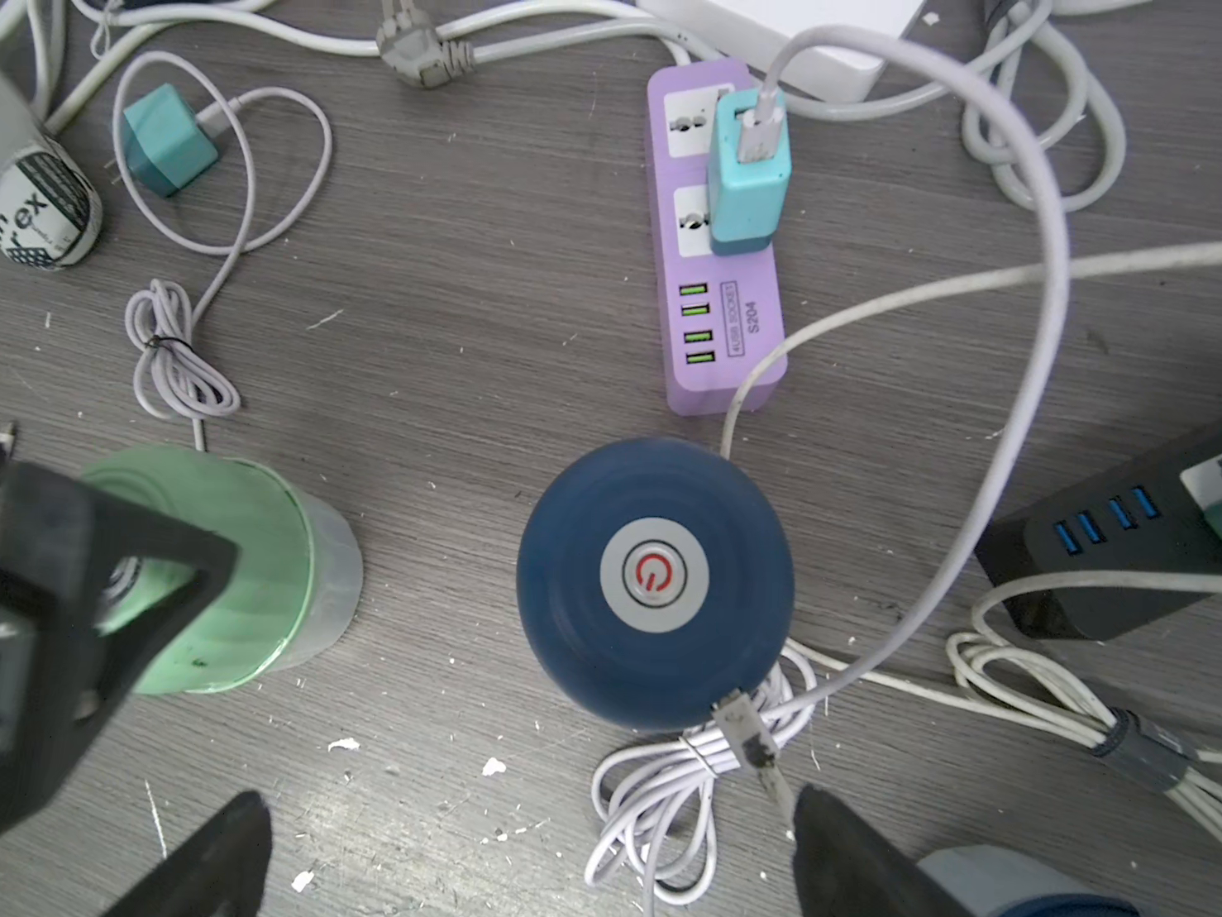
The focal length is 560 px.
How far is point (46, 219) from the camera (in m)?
0.321
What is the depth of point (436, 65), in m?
0.313
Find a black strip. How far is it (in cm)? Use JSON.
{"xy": [1167, 531], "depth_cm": 20.8}
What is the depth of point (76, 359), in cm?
34.4
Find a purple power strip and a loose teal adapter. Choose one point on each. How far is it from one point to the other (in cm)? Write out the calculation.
Purple power strip: pixel (721, 299), depth: about 25.0 cm
Loose teal adapter: pixel (167, 150), depth: about 31.6 cm
Offset across the image: about 31.0 cm
Depth offset = 31.6 - 25.0 = 6.6 cm
Distance = sqrt(offset across the image^2 + depth offset^2) = sqrt(31.0^2 + 6.6^2) = 31.7 cm
